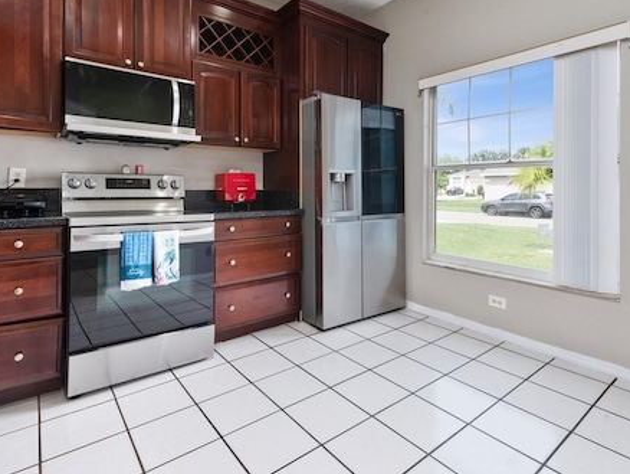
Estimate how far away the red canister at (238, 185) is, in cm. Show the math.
Edges: (215, 187), (256, 187)
Real size ≈ 34.3 cm
Size in the image = 256 − 215 = 41 px
Focal length ≈ 370 px
Depth = focal length × real size ÷ size in the image = 370 × 34.3 ÷ 41 = 309.5 cm
